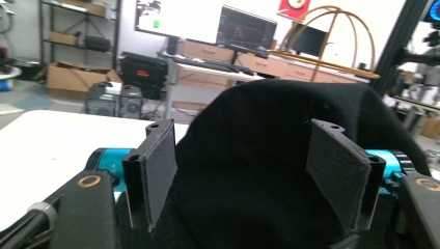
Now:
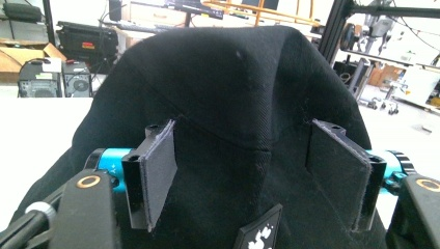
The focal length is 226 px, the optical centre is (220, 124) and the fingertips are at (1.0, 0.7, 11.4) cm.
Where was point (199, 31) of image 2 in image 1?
[289, 84]
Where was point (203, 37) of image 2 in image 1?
[294, 90]
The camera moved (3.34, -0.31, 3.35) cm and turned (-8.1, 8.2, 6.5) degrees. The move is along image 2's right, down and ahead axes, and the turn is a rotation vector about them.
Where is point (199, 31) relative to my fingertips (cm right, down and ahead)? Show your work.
Same point in image 1: (289, 84)
Lens distortion: small
With the camera's turn undone = (289, 84) rotated by (8.1, -8.2, -6.5) degrees = (250, 46)
Shift in x = 250 - 199 = 51 px
Pixels from centre = 250 - 220 = 30 px
Depth = (focal length × move right - pixels from centre × move ahead) / shift = (226 × 3.34 - 30 × 3.35) / 51 = (754.84 - 100.5) / 51 = 654.34 / 51 = 12.8 cm
Right of the camera = (x - centre x) × depth / focal length = (199 - 220) × 12.8 / 226 = -1.2 cm
Down from the camera = (y - centre y) × depth / focal length = (31 - 124) × 12.8 / 226 = -5.3 cm
From the fingertips = (right, down, depth) - fingertips = (-1.2, -5.3, 12.8) - (1.0, 0.7, 11.4) = (-2.2, -6.0, 1.4) cm
Is that point where the fingertips would close? no
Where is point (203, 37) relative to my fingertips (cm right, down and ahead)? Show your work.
Same point in image 1: (294, 90)
Lens distortion: small
With the camera's turn undone = (294, 90) rotated by (8.1, -8.2, -6.5) degrees = (255, 52)
Shift in x = 255 - 203 = 52 px
Pixels from centre = 255 - 220 = 35 px
Depth = (focal length × move right - pixels from centre × move ahead) / shift = (226 × 3.34 - 35 × 3.35) / 52 = (754.84 - 117.25) / 52 = 637.59 / 52 = 12.3 cm
Right of the camera = (x - centre x) × depth / focal length = (203 - 220) × 12.3 / 226 = -0.9 cm
Down from the camera = (y - centre y) × depth / focal length = (37 - 124) × 12.3 / 226 = -4.7 cm
From the fingertips = (right, down, depth) - fingertips = (-0.9, -4.7, 12.3) - (1.0, 0.7, 11.4) = (-1.9, -5.4, 0.9) cm
Is that point where the fingertips would close? no
